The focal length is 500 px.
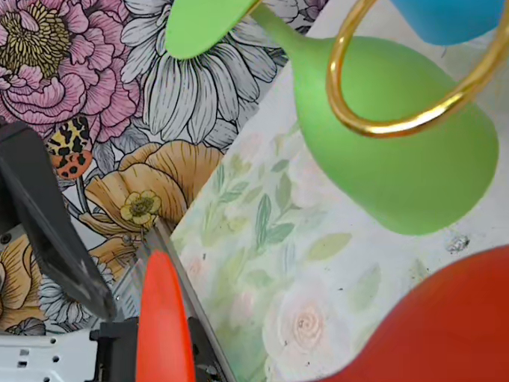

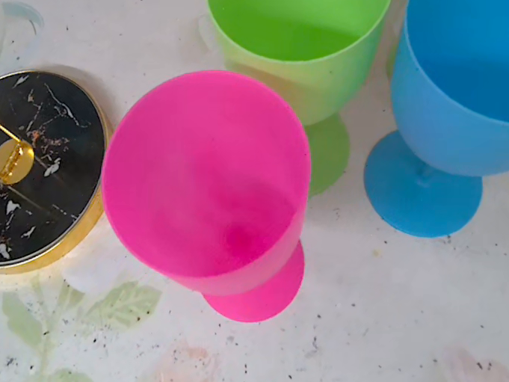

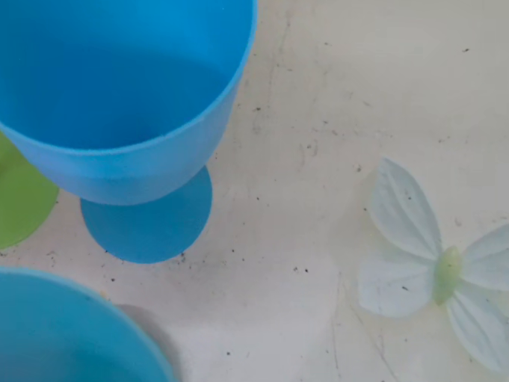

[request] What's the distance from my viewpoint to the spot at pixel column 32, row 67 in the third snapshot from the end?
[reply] 623 millimetres.
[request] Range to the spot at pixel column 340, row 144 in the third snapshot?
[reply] 309 millimetres.
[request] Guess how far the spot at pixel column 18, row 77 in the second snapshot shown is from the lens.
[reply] 392 millimetres.
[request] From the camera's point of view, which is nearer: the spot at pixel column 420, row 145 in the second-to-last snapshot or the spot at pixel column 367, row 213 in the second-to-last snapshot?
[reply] The spot at pixel column 420, row 145 in the second-to-last snapshot.
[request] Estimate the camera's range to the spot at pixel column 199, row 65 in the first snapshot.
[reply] 721 millimetres.
